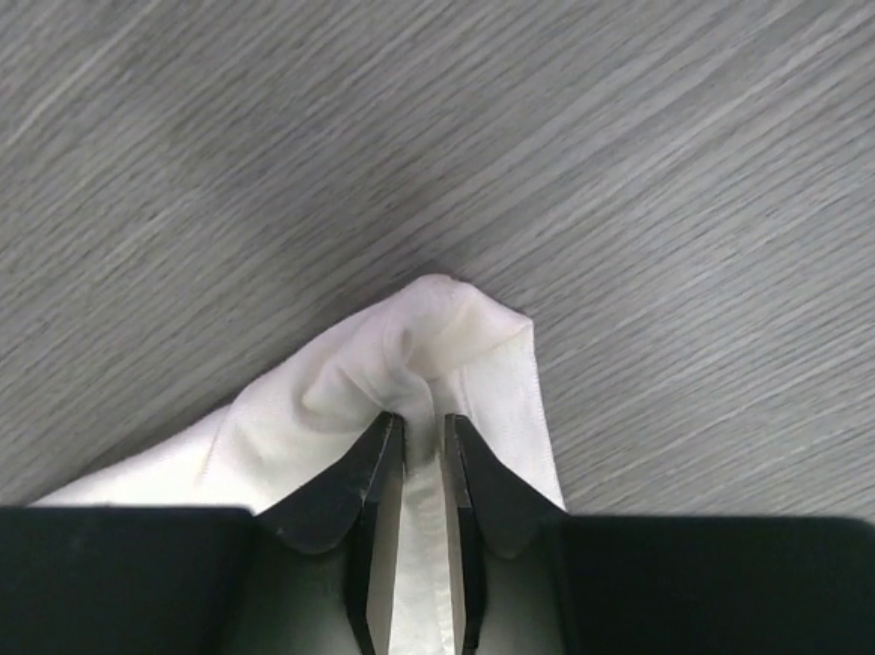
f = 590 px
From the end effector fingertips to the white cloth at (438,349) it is 0.022 meters.
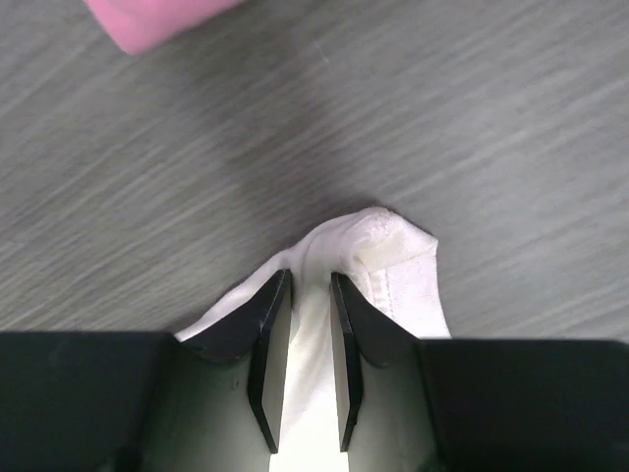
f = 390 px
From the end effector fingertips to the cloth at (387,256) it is 0.032 meters.
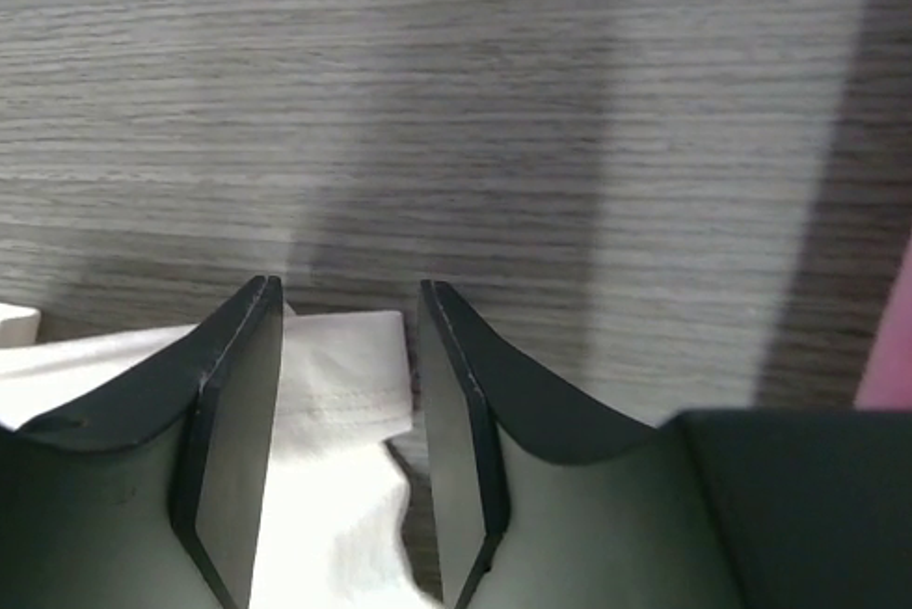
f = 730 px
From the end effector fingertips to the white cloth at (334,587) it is 0.070 meters.
